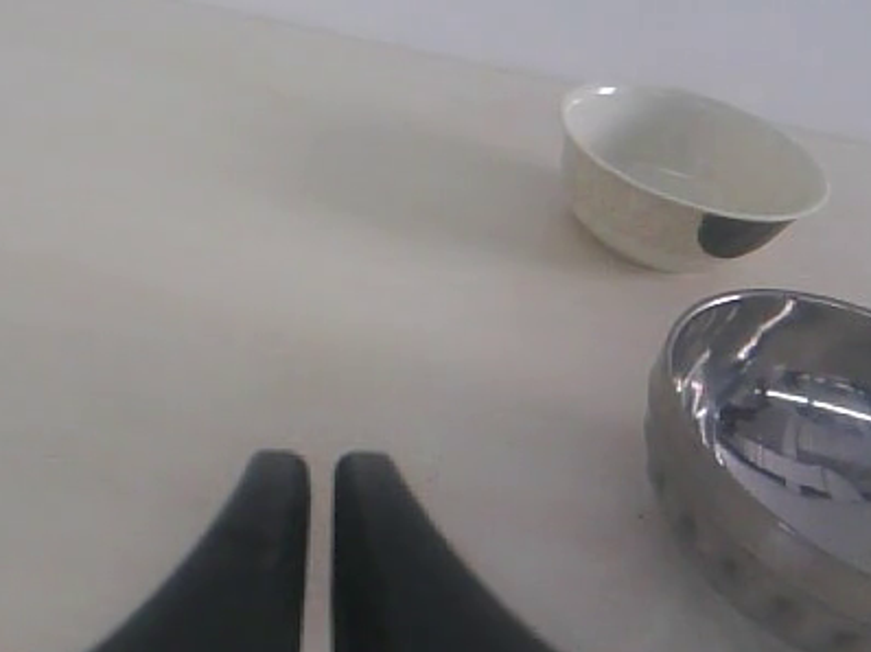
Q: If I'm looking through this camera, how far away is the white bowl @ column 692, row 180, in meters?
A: Close to 0.541 m.
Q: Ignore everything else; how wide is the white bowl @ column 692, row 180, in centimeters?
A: Just about 11.6 cm.
